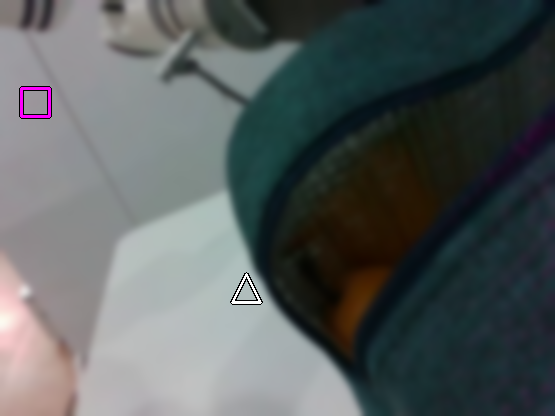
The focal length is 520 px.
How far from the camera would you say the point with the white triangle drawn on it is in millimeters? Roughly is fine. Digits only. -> 446
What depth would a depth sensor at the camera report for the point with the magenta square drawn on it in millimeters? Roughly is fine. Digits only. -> 1245
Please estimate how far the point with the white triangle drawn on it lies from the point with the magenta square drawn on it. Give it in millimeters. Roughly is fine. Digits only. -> 1023
